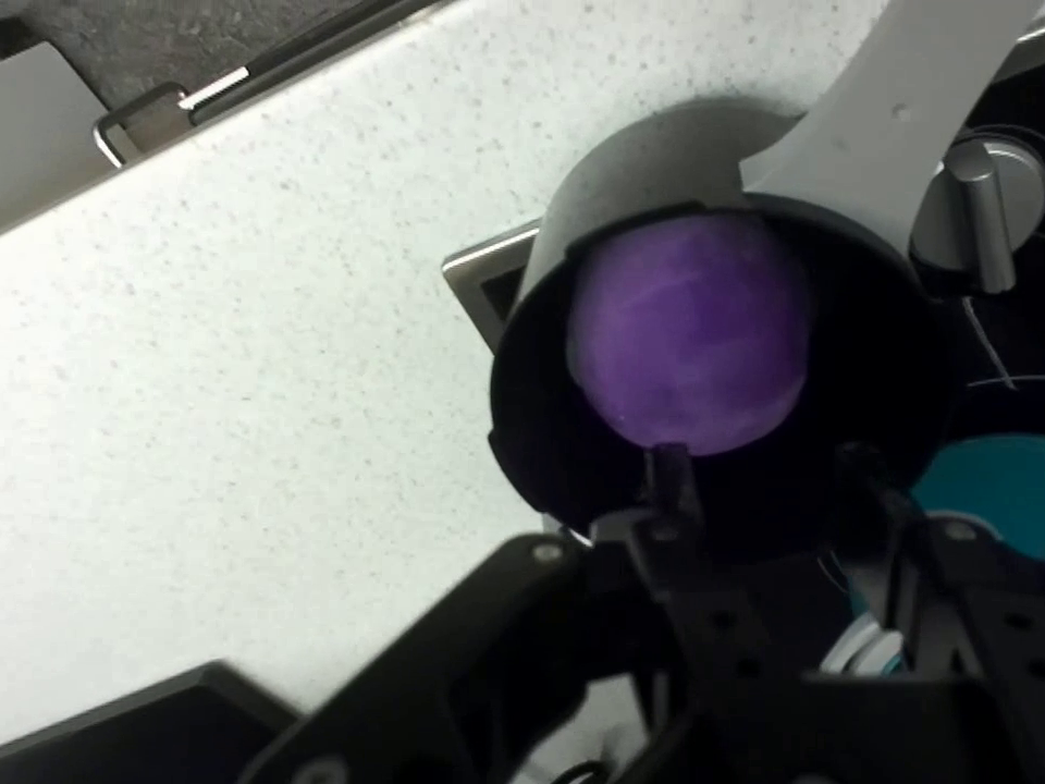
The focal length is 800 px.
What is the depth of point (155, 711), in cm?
45.0
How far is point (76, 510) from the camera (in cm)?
37.1
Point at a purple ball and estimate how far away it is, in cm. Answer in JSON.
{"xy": [692, 306], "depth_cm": 20.3}
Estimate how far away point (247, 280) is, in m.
0.285
